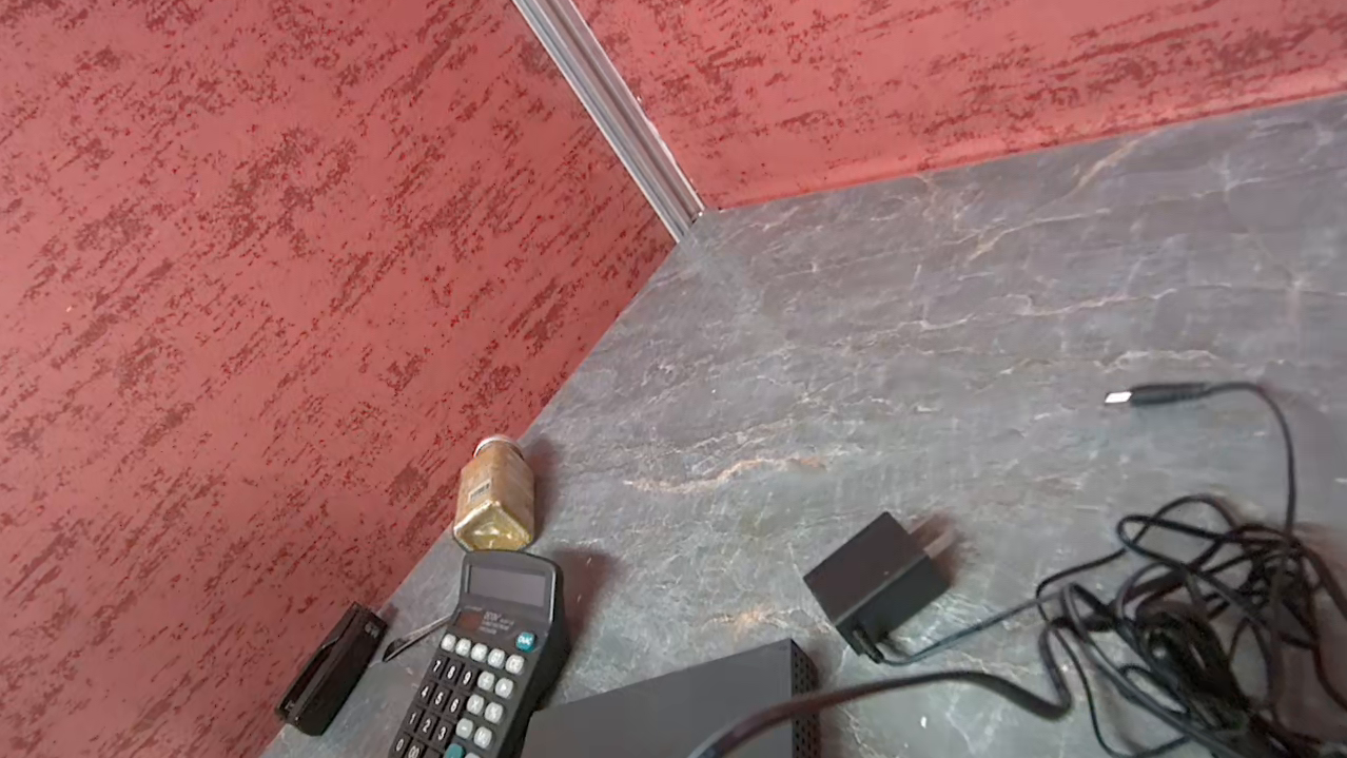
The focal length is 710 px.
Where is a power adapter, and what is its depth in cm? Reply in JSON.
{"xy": [879, 580], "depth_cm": 30.2}
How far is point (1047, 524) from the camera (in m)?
0.300
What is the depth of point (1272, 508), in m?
0.250
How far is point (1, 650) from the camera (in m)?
0.572
